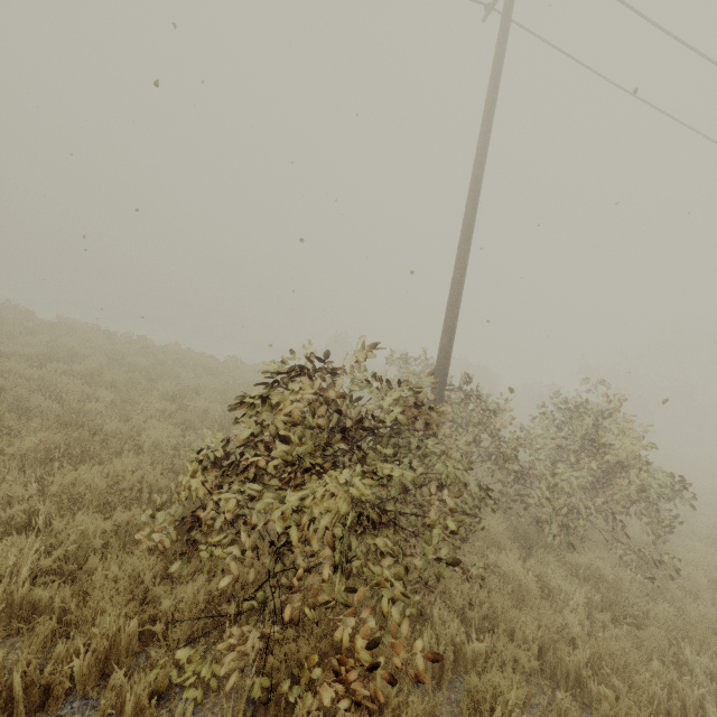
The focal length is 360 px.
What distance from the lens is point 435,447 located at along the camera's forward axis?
433 cm

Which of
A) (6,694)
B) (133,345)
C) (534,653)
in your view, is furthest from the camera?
(133,345)

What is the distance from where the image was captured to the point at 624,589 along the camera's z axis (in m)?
5.20

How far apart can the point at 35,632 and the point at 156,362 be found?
10.4m

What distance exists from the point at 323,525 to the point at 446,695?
2.44 metres

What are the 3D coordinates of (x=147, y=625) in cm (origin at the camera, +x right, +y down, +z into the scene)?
(-171, 217, 291)

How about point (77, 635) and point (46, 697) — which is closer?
point (46, 697)

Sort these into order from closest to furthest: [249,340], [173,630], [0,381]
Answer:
[173,630] < [0,381] < [249,340]

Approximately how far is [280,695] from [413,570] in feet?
6.15

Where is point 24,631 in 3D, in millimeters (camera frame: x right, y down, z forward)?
(-2700, 2203, 2895)

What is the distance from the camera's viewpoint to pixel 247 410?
3.05m

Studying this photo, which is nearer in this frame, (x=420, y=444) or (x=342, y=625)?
(x=342, y=625)

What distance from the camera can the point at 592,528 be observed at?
25.1ft

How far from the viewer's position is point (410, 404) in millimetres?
3994

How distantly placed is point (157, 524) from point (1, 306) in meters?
19.0

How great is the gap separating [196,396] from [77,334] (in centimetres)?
753

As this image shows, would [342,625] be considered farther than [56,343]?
No

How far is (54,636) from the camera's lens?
3047 mm

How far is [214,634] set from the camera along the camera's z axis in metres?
3.29

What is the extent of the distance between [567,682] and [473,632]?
973mm

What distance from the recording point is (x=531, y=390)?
111ft

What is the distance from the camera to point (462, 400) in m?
6.95
